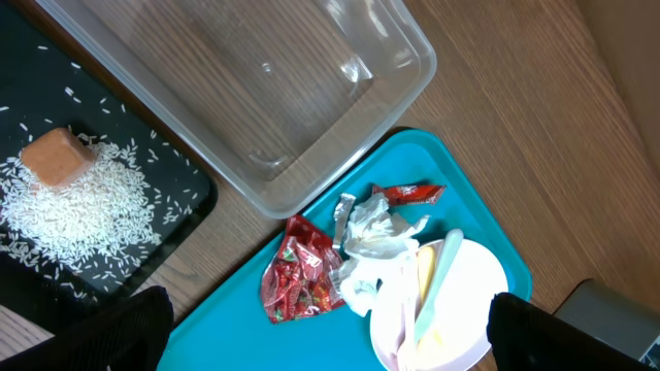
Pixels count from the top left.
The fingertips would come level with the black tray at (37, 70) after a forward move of 0.22 m.
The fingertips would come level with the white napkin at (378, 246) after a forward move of 0.20 m.
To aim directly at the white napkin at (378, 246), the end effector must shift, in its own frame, down.
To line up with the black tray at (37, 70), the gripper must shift left.
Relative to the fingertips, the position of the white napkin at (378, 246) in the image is higher.
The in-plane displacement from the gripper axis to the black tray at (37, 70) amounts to 0.24 m left and 0.04 m up.
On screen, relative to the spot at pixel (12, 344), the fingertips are higher.
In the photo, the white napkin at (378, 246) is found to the right of the gripper.
